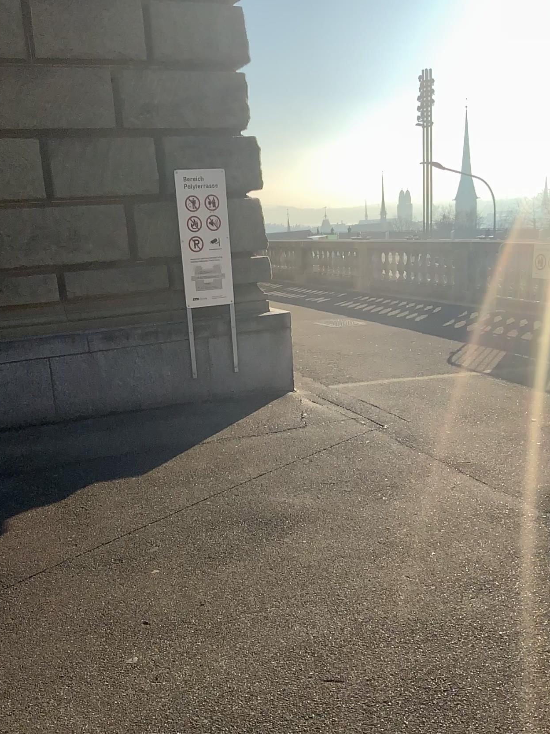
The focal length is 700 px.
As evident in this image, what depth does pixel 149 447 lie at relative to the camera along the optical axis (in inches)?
193

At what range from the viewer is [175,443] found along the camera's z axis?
16.3 feet

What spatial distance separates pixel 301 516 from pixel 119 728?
1708 mm

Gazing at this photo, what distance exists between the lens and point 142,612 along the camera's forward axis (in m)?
2.83

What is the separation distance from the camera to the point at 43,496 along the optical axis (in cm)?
413

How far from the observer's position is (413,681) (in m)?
2.36

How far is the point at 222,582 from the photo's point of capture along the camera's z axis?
306 centimetres

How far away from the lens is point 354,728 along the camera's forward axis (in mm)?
2155

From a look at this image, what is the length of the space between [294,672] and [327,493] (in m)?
1.64

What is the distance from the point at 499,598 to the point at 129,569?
63.2 inches

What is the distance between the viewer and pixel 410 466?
438cm

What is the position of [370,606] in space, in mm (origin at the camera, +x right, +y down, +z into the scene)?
(387, 965, 2840)

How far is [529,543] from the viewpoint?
10.2 ft

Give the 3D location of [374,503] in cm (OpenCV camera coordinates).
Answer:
(54, 75, 387)

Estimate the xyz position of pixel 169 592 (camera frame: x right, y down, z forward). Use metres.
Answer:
(-0.45, 0.96, 2.99)
